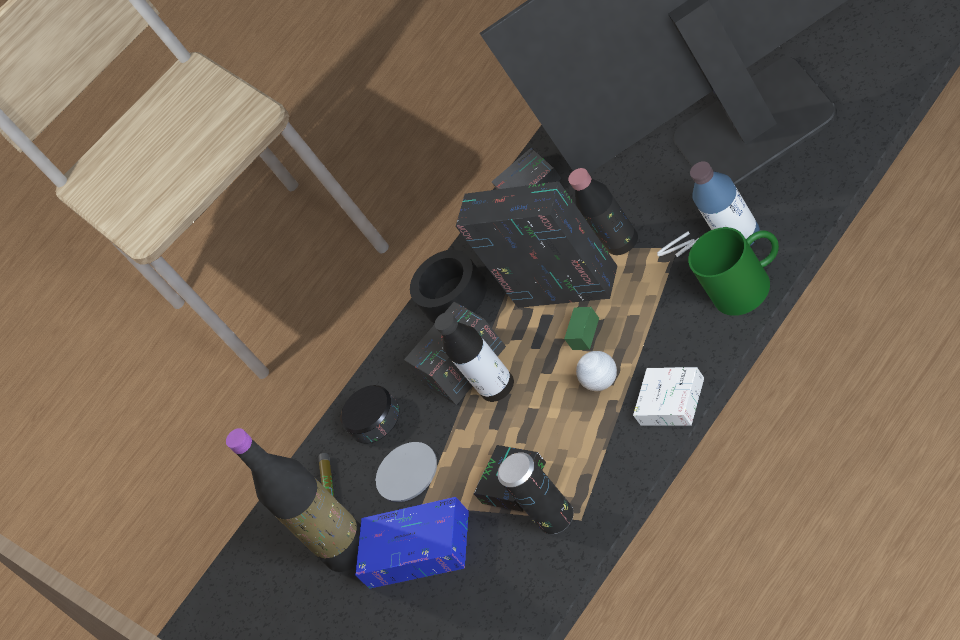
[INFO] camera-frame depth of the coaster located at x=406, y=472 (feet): 9.9
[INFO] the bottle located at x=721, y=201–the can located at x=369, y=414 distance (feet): 2.0
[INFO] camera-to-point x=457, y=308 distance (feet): 10.0
